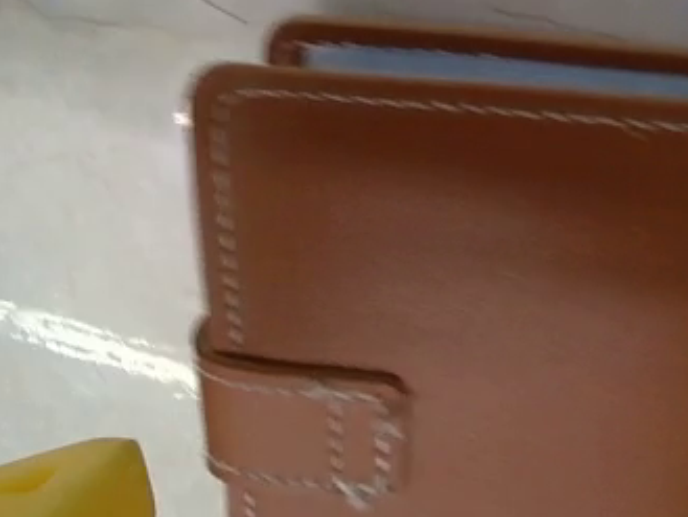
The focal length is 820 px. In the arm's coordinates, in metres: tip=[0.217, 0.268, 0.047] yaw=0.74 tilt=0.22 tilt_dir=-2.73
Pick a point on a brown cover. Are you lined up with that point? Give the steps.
Brown cover: pixel (494, 338)
Spot straight below the gripper: (491, 394)
Gap right in the picture ≈ 0.000 m
Gap up in the picture ≈ 0.009 m
Picture right, in the arm's axes = (cos(yaw), sin(yaw)) = (cos(0.74), sin(0.74)) = (0.738, 0.674)
Picture up, in the arm's axes = (-sin(yaw), cos(yaw)) = (-0.674, 0.738)
Move = gap right × picture right + gap up × picture up = 0.000 × (0.738, 0.674) + 0.009 × (-0.674, 0.738) = (-0.006, 0.007) m
Goal = tip + move = (0.217, 0.268) + (-0.006, 0.007) = (0.211, 0.275) m
Distance to move = √((-0.006)² + 0.007²) = 0.009 m
Lined up (within 0.02 m)? 0.009 < 0.02, so yes
